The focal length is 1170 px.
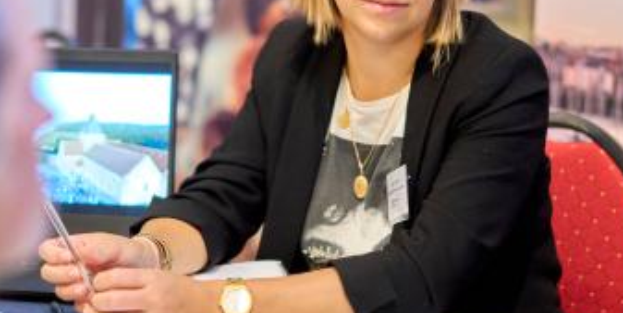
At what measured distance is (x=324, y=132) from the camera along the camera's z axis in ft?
6.58

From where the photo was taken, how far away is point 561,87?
10.6 feet

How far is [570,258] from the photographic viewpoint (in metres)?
2.13

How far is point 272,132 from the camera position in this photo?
205cm

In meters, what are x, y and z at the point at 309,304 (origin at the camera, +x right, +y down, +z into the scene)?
(0.00, 0.20, 1.59)

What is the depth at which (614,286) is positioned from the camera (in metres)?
2.08

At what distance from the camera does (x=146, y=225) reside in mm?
1874

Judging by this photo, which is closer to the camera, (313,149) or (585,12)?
(313,149)

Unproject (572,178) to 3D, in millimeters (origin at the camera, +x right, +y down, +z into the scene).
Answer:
(472, 40, 2149)

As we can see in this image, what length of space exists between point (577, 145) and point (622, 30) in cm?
103

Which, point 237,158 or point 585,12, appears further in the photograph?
point 585,12

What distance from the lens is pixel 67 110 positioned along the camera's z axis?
6.49 ft

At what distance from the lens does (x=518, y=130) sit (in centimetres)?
185

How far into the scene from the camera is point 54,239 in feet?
5.34

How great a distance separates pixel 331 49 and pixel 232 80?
168 cm

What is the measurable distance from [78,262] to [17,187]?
2.68 ft

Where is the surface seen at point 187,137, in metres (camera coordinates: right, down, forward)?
(-0.40, -0.06, 3.75)

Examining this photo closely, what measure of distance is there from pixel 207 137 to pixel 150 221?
6.13ft

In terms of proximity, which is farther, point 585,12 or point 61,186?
point 585,12

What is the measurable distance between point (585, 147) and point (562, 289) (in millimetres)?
263

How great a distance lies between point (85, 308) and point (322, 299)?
318 millimetres
